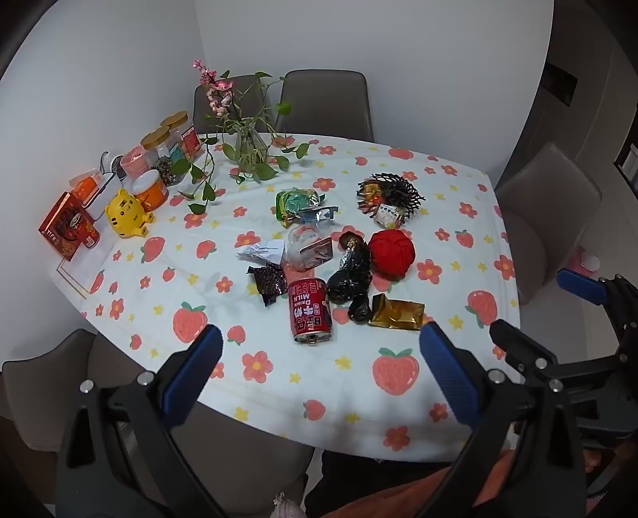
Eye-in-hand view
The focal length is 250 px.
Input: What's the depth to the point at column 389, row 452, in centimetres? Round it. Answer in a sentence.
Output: The camera sees the point at column 389, row 452 at a depth of 28 centimetres.
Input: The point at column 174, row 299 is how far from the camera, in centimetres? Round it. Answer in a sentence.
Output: The camera sees the point at column 174, row 299 at a depth of 43 centimetres.
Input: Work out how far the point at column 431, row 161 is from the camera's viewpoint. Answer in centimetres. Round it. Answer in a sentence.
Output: The z-distance from the camera to the point at column 431, row 161 is 65 centimetres.
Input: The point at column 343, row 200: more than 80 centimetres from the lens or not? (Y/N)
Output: N
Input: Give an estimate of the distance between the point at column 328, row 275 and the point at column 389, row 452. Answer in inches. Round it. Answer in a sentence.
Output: From the point at column 328, row 275 to the point at column 389, row 452 it is 13 inches.
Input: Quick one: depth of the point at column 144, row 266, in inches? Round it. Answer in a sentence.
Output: Looking through the camera, the point at column 144, row 266 is about 19 inches away.
